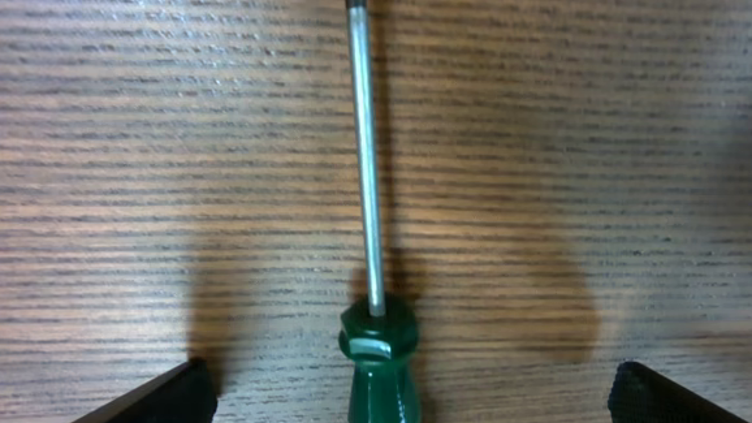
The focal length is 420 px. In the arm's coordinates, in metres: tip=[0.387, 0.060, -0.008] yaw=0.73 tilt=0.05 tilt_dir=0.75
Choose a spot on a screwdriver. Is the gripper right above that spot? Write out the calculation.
Screwdriver: at (379, 335)
Where the gripper would land: (411, 382)
Gap right in the image: about -0.007 m
Gap up in the image: about 0.021 m
Image right, in the arm's axes = (cos(yaw), sin(yaw)) = (cos(0.73), sin(0.73)) = (0.745, 0.667)
Image up, in the arm's axes = (-sin(yaw), cos(yaw)) = (-0.667, 0.745)
Move = gap right * image right + gap up * image up = -0.007 * (0.745, 0.667) + 0.021 * (-0.667, 0.745) = (-0.019, 0.011) m
Goal = tip + move = (0.387, 0.060) + (-0.019, 0.011) = (0.368, 0.071) m
Length of the move = sqrt((-0.019)^2 + 0.011^2) = 0.022 m
Lined up (within 0.02 m)? 0.022 >= 0.02, so no
